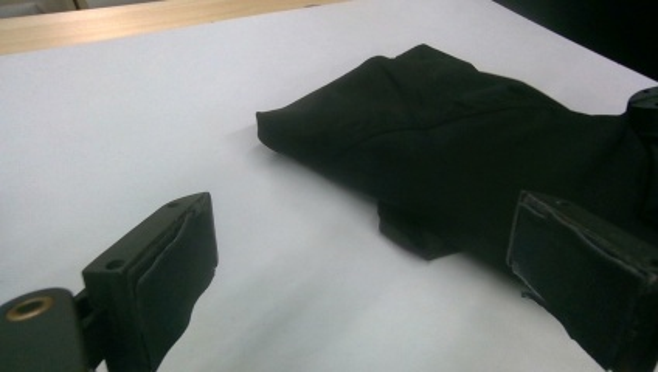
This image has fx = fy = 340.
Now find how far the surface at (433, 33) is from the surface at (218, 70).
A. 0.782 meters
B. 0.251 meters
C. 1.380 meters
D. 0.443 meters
B
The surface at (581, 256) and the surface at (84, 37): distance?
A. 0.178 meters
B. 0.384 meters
B
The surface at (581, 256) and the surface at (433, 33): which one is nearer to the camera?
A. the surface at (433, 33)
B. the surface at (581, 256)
B
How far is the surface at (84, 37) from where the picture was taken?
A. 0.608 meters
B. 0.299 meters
B
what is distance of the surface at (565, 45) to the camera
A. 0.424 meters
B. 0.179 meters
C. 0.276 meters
A
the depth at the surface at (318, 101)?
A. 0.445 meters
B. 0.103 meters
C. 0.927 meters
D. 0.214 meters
D
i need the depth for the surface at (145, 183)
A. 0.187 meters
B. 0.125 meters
A
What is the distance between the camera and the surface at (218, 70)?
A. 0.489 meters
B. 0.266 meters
B
